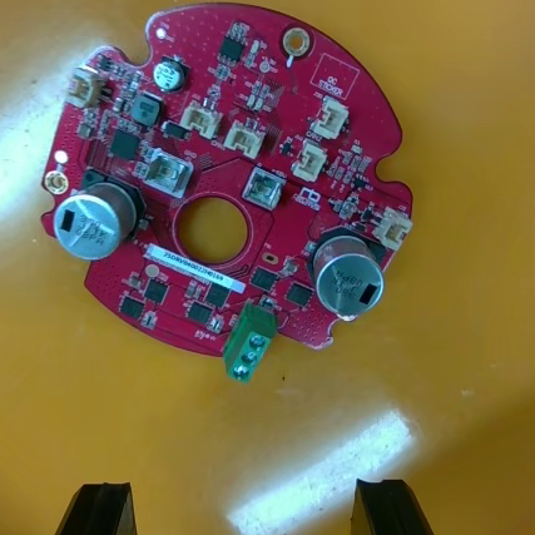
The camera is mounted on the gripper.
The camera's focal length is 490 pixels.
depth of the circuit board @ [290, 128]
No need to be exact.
12 cm
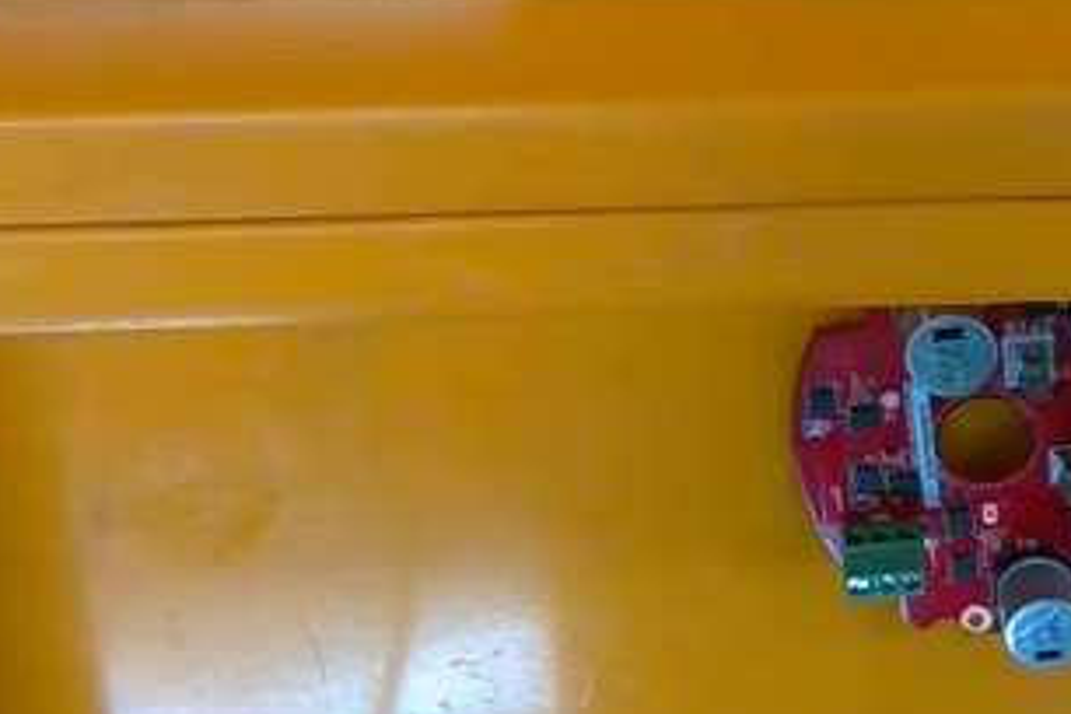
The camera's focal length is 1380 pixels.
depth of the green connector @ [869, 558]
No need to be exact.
27 cm
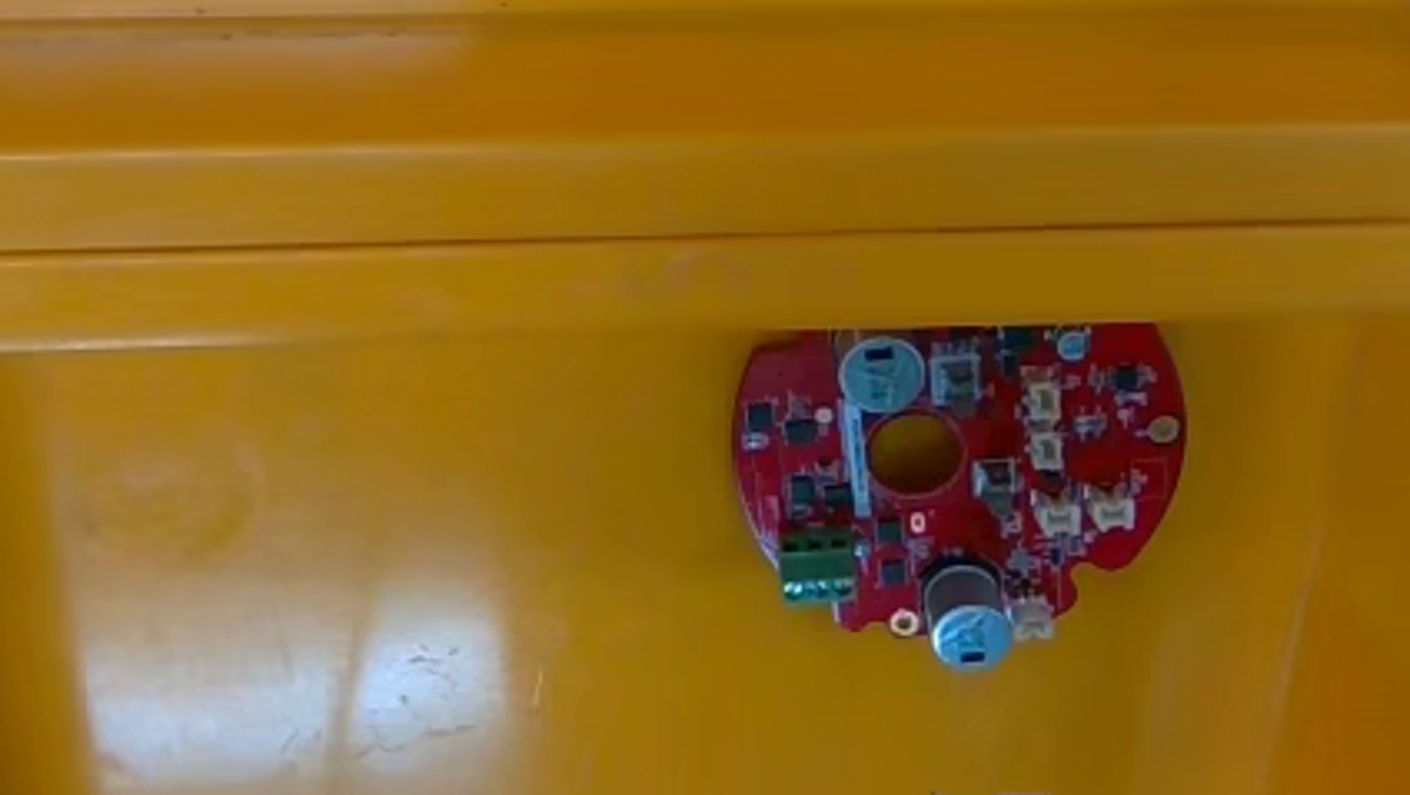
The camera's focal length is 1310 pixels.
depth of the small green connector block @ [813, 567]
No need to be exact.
27 cm
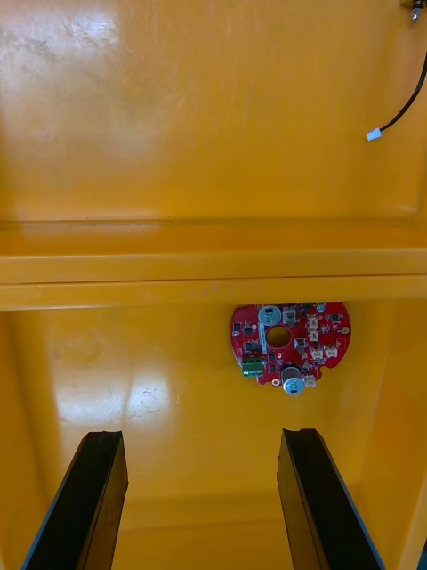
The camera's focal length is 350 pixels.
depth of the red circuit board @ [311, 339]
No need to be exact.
26 cm
